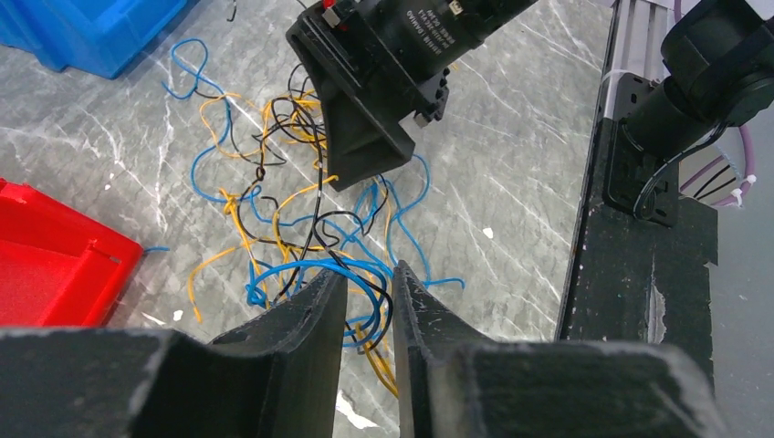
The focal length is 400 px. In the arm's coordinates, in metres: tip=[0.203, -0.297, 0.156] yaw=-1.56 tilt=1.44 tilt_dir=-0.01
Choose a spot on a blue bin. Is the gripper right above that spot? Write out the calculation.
Blue bin: pixel (84, 34)
Where the gripper would land: (348, 354)
Error right in the picture ≈ -0.215 m
Error up in the picture ≈ 0.208 m
Picture right, in the arm's axes = (cos(yaw), sin(yaw)) = (cos(-1.56), sin(-1.56)) = (0.011, -1.000)
Picture up, in the arm's axes = (-sin(yaw), cos(yaw)) = (1.000, 0.011)
Move = error right × picture right + error up × picture up = -0.215 × (0.011, -1.000) + 0.208 × (1.000, 0.011) = (0.206, 0.217) m
Goal = tip + move = (0.203, -0.297) + (0.206, 0.217) = (0.409, -0.080) m
Distance to move = √(0.206² + 0.217²) = 0.299 m
Lined up (within 0.02 m)? 0.299 ≥ 0.02, so no
